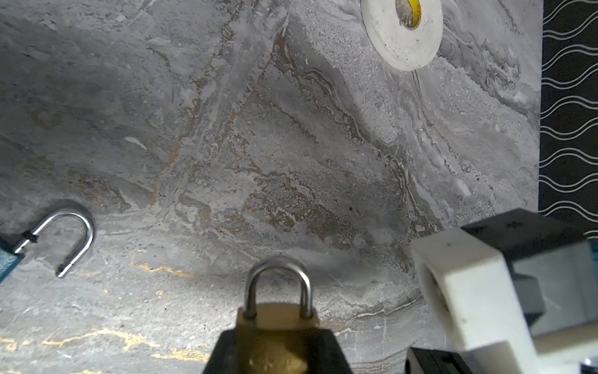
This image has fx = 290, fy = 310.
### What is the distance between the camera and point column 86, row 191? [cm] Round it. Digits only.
18

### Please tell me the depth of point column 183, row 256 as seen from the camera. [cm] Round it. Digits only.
21

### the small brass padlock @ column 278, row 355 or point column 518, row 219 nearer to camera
small brass padlock @ column 278, row 355

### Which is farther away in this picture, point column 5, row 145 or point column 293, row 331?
point column 5, row 145

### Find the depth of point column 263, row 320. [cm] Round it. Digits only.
9

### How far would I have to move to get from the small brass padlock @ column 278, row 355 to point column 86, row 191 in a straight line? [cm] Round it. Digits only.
17

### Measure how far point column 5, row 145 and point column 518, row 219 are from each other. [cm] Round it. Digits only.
26

